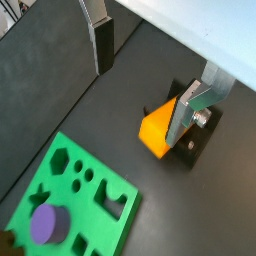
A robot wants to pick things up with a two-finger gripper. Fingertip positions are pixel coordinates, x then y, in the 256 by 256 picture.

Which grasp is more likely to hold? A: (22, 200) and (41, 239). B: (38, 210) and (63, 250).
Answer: B

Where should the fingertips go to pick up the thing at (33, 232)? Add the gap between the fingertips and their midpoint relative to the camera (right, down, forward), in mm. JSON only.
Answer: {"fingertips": [[49, 252], [57, 198]], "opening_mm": 71, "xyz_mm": [-135, 135, 294]}

